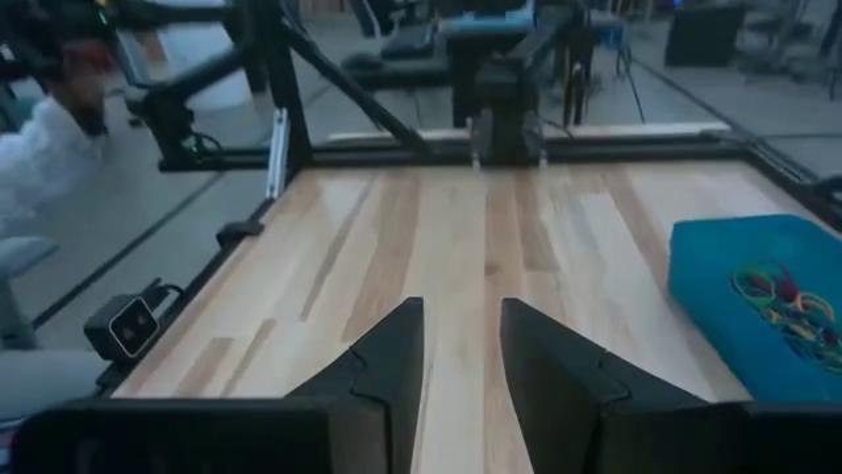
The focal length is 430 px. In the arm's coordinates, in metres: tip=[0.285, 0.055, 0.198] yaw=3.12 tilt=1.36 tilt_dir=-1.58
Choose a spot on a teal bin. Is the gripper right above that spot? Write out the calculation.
Teal bin: at (755, 265)
Going straight down, the gripper lands: below the picture
Gap right in the picture ≈ 0.314 m
Gap up in the picture ≈ 0.259 m
Picture right, in the arm's axes = (cos(yaw), sin(yaw)) = (cos(3.12), sin(3.12)) = (-1.000, 0.022)
Picture up, in the arm's axes = (-sin(yaw), cos(yaw)) = (-0.022, -1.000)
Move = gap right × picture right + gap up × picture up = 0.314 × (-1.000, 0.022) + 0.259 × (-0.022, -1.000) = (-0.320, -0.252) m
New position = tip + move = (0.285, 0.055) + (-0.320, -0.252) = (-0.035, -0.197) m
Distance to move = √((-0.320)² + (-0.252)²) = 0.407 m
Lined up (within 0.02 m)? 0.407 ≥ 0.02, so no
